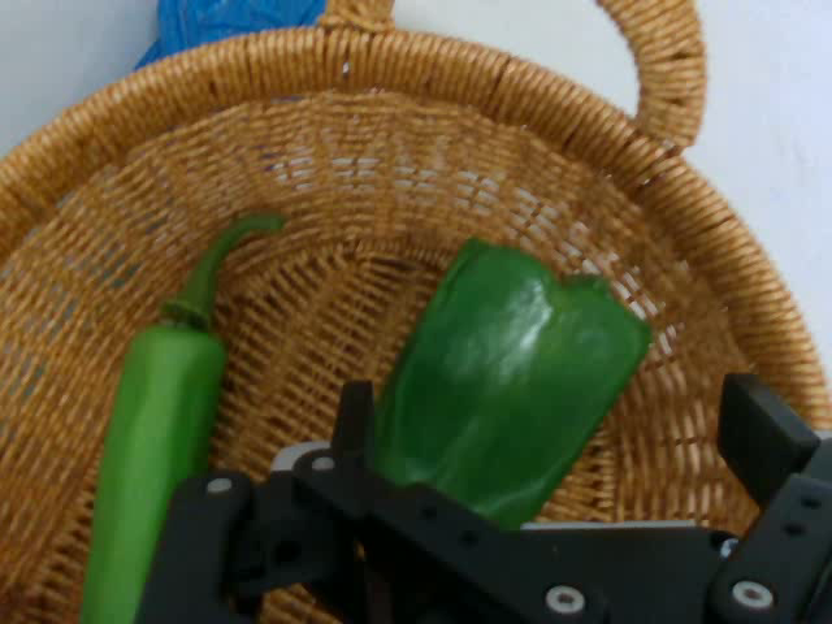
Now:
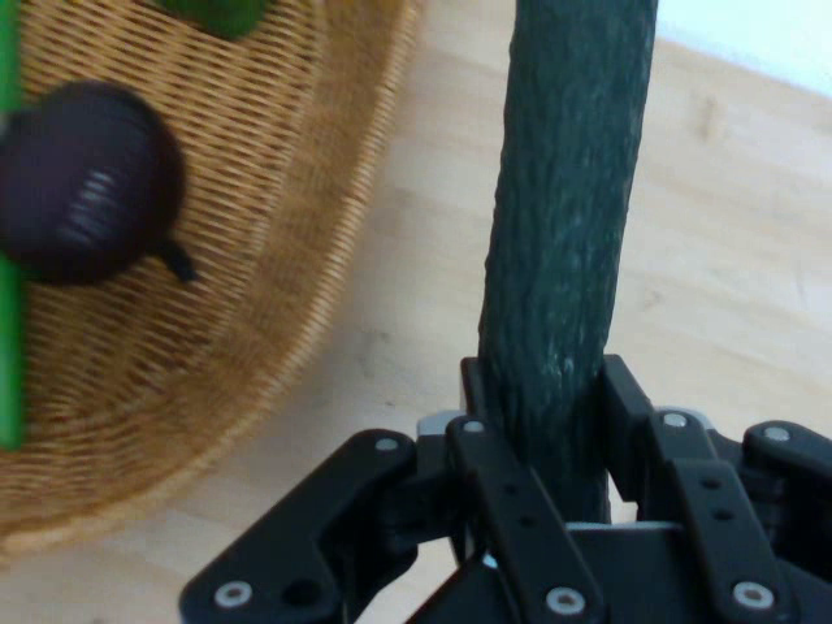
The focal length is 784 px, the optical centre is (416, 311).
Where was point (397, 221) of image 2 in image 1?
out of view
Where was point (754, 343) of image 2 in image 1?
out of view
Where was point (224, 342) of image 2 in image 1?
out of view
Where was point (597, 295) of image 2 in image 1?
out of view
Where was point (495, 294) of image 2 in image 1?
out of view
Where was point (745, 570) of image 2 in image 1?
on the gripper
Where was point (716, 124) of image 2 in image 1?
out of view
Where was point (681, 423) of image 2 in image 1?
moved
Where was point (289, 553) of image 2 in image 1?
on the gripper
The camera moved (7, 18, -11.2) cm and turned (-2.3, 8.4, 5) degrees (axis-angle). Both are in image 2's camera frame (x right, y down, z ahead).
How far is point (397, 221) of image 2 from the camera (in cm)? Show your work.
Match in image 1: out of view, so can't triangulate
Depth by eye ≈ 37.5 cm
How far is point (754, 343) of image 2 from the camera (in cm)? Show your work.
Match in image 1: out of view, so can't triangulate
Depth by eye ≈ 39.0 cm
